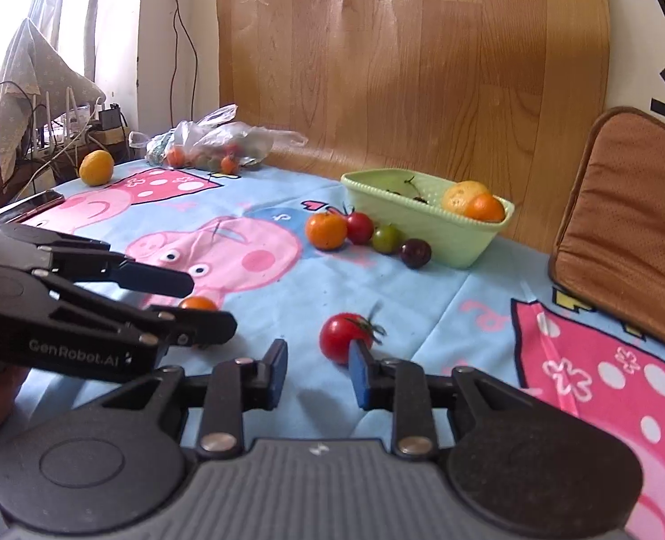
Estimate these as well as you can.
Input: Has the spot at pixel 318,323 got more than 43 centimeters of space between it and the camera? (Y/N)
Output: N
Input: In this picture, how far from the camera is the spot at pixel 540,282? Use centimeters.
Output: Roughly 29.2 centimeters.
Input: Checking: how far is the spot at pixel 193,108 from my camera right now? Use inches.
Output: Around 29.3 inches.
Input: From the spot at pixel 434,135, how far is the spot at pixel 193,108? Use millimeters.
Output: Approximately 630 millimeters.
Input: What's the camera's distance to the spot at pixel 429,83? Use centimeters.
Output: 41.0 centimeters.
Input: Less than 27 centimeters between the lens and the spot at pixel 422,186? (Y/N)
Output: N
